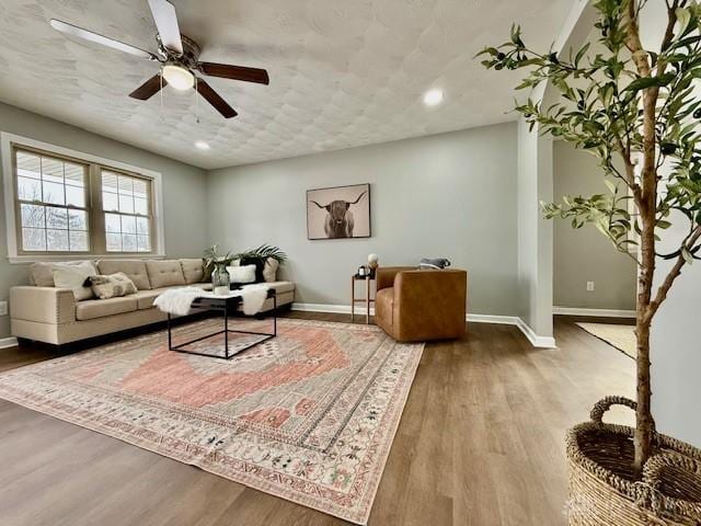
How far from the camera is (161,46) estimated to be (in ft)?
6.31

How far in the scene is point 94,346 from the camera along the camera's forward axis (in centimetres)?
283

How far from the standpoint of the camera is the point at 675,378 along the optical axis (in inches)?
40.8

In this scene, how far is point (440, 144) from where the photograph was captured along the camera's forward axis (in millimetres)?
3812

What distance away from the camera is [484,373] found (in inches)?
84.2

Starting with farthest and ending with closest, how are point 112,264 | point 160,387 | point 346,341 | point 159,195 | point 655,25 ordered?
1. point 159,195
2. point 112,264
3. point 346,341
4. point 160,387
5. point 655,25

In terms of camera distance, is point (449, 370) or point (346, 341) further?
point (346, 341)

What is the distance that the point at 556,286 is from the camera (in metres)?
3.99

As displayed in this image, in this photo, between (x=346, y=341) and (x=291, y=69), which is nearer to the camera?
(x=291, y=69)

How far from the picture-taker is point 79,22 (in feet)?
6.34

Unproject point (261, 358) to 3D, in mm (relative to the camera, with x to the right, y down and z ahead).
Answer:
(-764, 820, 2416)

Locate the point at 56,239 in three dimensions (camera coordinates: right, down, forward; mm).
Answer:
(-3476, -278, 3338)

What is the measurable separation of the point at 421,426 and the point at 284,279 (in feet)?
11.8

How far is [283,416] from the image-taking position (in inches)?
62.4

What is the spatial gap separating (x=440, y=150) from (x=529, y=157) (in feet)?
3.83

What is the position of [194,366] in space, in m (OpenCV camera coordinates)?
(-1.26, 0.83, 2.28)

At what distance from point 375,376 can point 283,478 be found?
1035 millimetres

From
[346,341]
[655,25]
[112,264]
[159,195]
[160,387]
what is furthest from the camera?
[159,195]

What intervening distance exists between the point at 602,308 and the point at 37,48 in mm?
6458

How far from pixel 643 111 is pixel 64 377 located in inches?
135

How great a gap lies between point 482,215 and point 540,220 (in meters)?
1.03

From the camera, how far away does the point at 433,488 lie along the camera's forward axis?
1.10 metres

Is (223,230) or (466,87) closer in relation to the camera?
(466,87)
